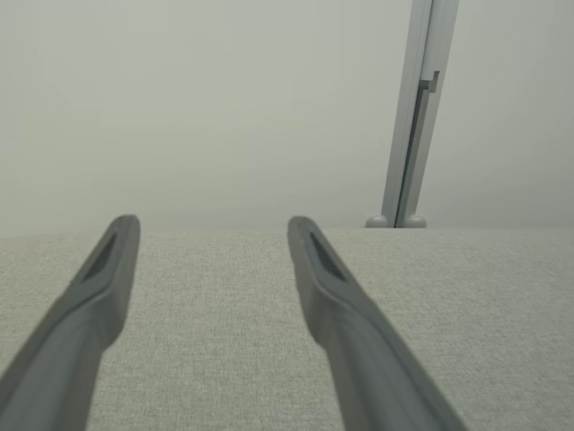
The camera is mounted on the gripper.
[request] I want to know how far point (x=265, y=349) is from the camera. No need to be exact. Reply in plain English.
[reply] The depth of point (x=265, y=349) is 28 cm.
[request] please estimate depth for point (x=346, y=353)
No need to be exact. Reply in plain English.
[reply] From the lens, point (x=346, y=353) is about 7 cm away.
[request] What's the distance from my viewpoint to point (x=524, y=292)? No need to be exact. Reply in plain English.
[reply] In camera coordinates, point (x=524, y=292) has a depth of 35 cm.
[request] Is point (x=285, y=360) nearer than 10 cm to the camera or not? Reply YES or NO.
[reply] NO
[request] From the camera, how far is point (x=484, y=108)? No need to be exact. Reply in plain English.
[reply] The depth of point (x=484, y=108) is 71 cm.
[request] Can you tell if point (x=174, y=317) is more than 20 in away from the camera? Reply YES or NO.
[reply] NO
